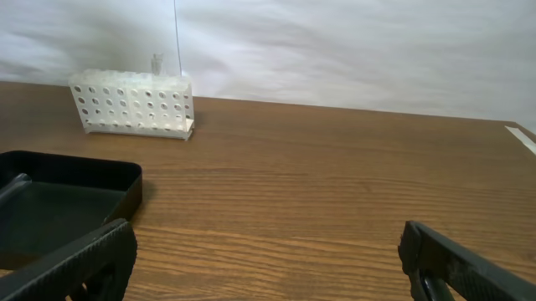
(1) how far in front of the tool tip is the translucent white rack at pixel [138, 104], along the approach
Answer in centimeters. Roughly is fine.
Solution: 35 cm in the pointing direction.
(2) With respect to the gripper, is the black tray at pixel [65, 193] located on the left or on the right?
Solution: Should be left.
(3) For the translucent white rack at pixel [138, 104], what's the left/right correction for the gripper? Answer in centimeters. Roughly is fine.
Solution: Just about 21 cm to the left.
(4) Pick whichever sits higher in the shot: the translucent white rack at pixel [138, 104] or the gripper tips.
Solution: The translucent white rack at pixel [138, 104] is higher in the shot.
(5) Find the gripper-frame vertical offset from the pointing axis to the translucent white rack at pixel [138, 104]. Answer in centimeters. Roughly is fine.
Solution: It's 7 cm down in the gripper's frame.
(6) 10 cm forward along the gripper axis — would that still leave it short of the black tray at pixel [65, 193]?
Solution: Yes.
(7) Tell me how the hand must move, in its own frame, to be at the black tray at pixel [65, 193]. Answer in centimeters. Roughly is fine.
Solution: The gripper should go 25 cm to the left, 13 cm down and 20 cm forward.
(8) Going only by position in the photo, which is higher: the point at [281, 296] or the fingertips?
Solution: In the photo, the fingertips appear higher than the point at [281, 296].
